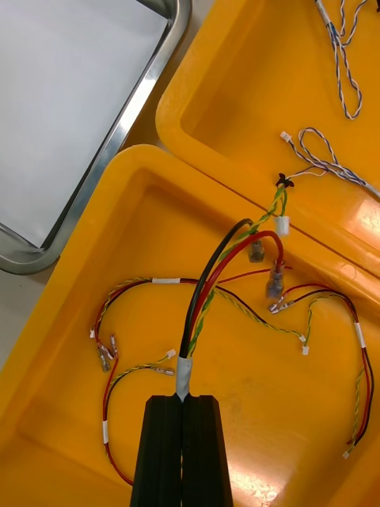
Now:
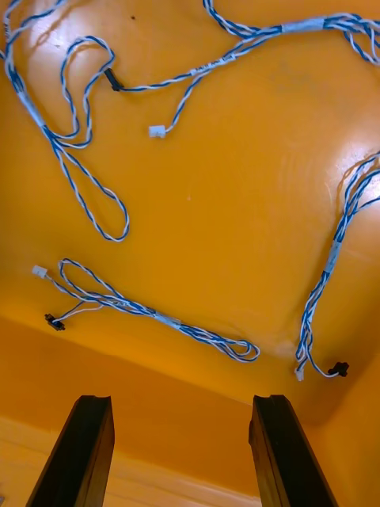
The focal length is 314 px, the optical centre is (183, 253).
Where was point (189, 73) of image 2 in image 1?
out of view
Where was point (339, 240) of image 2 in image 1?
out of view
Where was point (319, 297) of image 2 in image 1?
out of view
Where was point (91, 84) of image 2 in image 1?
[361, 4]
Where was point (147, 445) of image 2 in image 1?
out of view
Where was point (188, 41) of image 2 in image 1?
out of view
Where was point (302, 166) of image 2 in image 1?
out of view
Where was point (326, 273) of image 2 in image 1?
out of view
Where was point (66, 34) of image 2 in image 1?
out of view
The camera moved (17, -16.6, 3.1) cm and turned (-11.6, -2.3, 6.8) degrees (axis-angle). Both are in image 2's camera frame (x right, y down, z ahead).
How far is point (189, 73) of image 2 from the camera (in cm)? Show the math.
Same point in image 1: out of view, so can't triangulate
Depth by eye ~ 15.7 cm
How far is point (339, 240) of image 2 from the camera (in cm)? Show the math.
Same point in image 1: out of view, so can't triangulate
Depth by eye ~ 18.2 cm
